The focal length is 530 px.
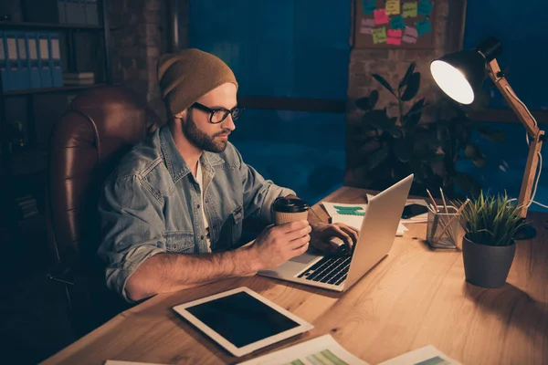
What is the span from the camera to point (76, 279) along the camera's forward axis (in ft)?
4.95

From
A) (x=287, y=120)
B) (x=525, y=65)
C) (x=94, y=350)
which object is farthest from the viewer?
(x=287, y=120)

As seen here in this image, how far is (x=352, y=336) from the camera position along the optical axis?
1.09 m

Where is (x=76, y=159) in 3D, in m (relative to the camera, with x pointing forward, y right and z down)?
(1.50, -0.56, -0.07)

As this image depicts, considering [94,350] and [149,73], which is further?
[149,73]

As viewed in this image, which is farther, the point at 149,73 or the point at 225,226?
the point at 149,73

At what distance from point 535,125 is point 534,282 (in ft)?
1.67

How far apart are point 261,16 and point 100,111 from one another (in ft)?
7.88

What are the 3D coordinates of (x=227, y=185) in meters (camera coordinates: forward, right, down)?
(1.83, -0.16, 0.01)

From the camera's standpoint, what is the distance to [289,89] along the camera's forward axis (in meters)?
3.75

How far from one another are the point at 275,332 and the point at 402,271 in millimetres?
502

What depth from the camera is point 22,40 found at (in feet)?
11.1

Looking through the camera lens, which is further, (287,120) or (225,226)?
(287,120)

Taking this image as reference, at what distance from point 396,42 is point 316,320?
2.44m

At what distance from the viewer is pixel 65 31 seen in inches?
152

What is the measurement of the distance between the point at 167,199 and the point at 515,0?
100 inches

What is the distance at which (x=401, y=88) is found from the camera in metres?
3.24

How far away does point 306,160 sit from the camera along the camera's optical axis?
3.79 meters

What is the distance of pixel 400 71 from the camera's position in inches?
127

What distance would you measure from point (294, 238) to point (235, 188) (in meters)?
0.54

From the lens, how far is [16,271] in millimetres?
3254

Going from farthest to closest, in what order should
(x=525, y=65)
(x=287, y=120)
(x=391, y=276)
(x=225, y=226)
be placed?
(x=287, y=120), (x=525, y=65), (x=225, y=226), (x=391, y=276)

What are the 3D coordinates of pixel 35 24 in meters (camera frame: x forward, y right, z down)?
(3.33, -1.50, -1.00)
